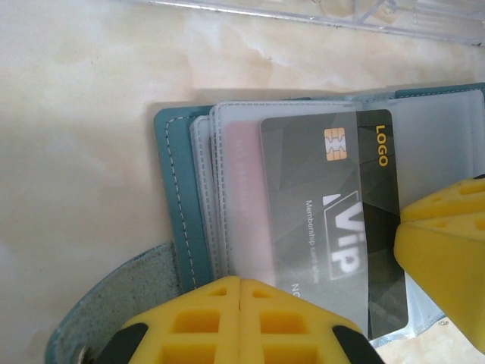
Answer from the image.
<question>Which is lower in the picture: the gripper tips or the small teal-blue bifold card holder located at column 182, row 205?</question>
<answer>the gripper tips</answer>
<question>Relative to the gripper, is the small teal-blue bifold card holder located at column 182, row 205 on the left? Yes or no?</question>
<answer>yes</answer>
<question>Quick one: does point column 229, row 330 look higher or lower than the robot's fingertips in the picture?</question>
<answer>lower</answer>
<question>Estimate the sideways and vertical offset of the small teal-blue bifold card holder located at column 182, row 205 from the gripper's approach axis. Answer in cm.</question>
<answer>left 1.8, up 2.7</answer>
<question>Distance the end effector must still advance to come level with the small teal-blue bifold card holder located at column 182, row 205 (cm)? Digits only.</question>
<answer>0.9</answer>
